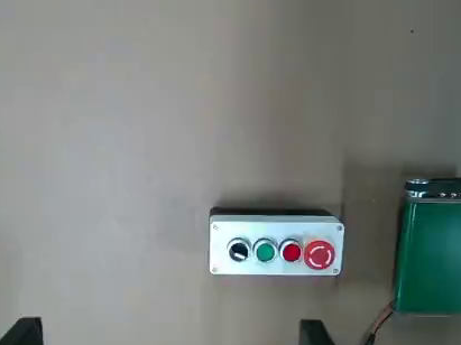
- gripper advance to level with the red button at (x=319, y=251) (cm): 37.9
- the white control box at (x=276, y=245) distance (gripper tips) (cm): 41.1
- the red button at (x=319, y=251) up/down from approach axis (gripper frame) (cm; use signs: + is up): -8.0
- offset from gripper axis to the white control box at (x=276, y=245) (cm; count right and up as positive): (10.2, -7.6)
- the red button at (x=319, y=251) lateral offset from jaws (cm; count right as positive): 15.3
